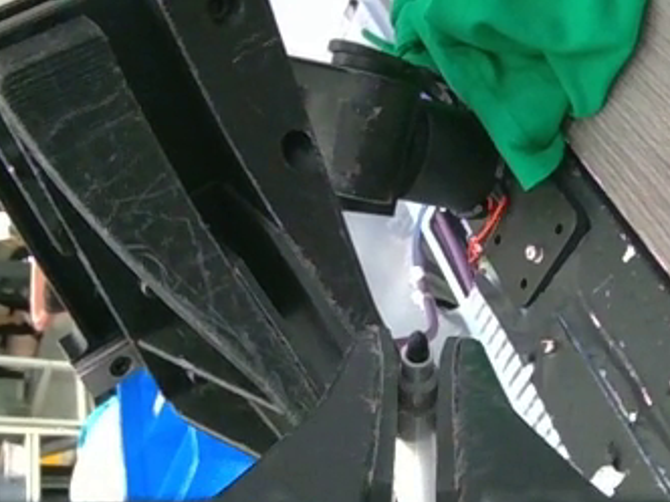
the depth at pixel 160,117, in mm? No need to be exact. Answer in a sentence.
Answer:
The scene depth at pixel 160,117 is 190 millimetres.
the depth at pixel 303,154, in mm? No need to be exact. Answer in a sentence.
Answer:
The scene depth at pixel 303,154 is 189 millimetres.
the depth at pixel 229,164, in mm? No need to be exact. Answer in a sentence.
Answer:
The scene depth at pixel 229,164 is 190 millimetres.
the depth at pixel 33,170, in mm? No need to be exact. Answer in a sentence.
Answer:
The scene depth at pixel 33,170 is 182 millimetres.
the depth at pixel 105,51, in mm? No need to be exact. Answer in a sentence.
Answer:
The scene depth at pixel 105,51 is 170 millimetres.
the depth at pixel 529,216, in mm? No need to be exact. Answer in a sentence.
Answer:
The scene depth at pixel 529,216 is 493 millimetres.
